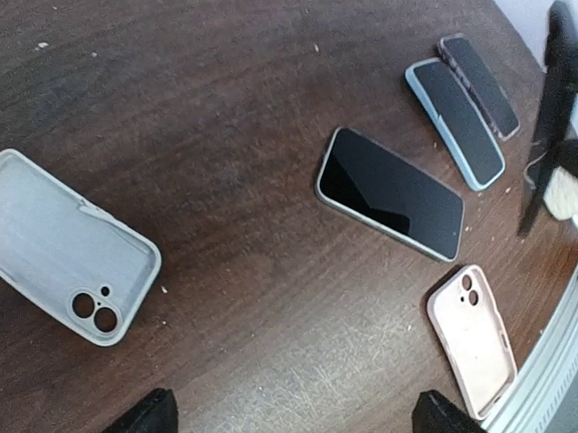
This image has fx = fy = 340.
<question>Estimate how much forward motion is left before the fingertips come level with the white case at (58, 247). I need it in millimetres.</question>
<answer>99 mm from the fingertips.</answer>
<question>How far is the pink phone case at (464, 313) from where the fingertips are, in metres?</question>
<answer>0.252 m.</answer>
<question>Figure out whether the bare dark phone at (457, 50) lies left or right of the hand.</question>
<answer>The answer is right.</answer>
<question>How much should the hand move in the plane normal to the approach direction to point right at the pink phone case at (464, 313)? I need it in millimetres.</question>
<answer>Shift 160 mm right and 95 mm down.</answer>
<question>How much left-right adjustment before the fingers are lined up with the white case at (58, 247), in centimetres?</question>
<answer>About 15.6 cm left.</answer>
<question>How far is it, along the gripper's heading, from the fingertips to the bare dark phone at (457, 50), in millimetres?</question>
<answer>The bare dark phone at (457, 50): 356 mm.</answer>
